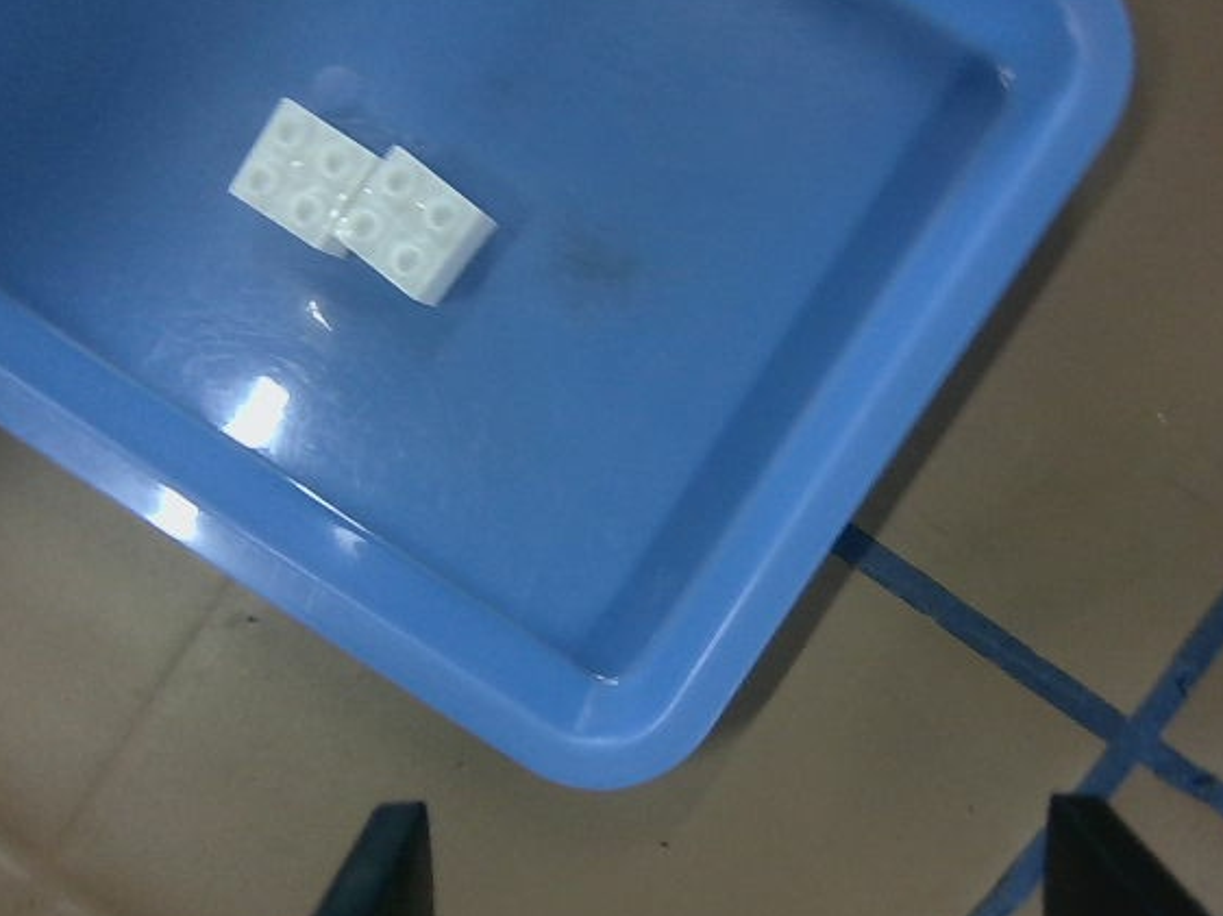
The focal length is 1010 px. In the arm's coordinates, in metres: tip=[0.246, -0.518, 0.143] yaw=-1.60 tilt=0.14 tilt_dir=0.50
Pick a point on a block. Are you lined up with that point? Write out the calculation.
Block: at (301, 172)
Spot straight below the gripper: (733, 669)
Gap right in the image ≈ -0.120 m
Gap up in the image ≈ 0.143 m
Image right, in the arm's axes = (cos(yaw), sin(yaw)) = (cos(-1.60), sin(-1.60)) = (-0.029, -1.000)
Image up, in the arm's axes = (-sin(yaw), cos(yaw)) = (1.000, -0.029)
Move = gap right · image right + gap up · image up = -0.120 · (-0.029, -1.000) + 0.143 · (1.000, -0.029) = (0.146, 0.116) m
Goal = tip + move = (0.246, -0.518) + (0.146, 0.116) = (0.392, -0.402) m
Length of the move = √(0.146² + 0.116²) = 0.186 m
Lined up (within 0.02 m)? 0.186 ≥ 0.02, so no
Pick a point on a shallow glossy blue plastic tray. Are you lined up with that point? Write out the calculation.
Shallow glossy blue plastic tray: at (771, 164)
Spot straight below the gripper: (733, 669)
Gap right in the image ≈ 0.015 m
Gap up in the image ≈ 0.144 m
Image right, in the arm's axes = (cos(yaw), sin(yaw)) = (cos(-1.60), sin(-1.60)) = (-0.029, -1.000)
Image up, in the arm's axes = (-sin(yaw), cos(yaw)) = (1.000, -0.029)
Move = gap right · image right + gap up · image up = 0.015 · (-0.029, -1.000) + 0.144 · (1.000, -0.029) = (0.144, -0.019) m
Goal = tip + move = (0.246, -0.518) + (0.144, -0.019) = (0.390, -0.537) m
Length of the move = √(0.144² + (-0.019)²) = 0.145 m
Lined up (within 0.02 m)? 0.145 ≥ 0.02, so no
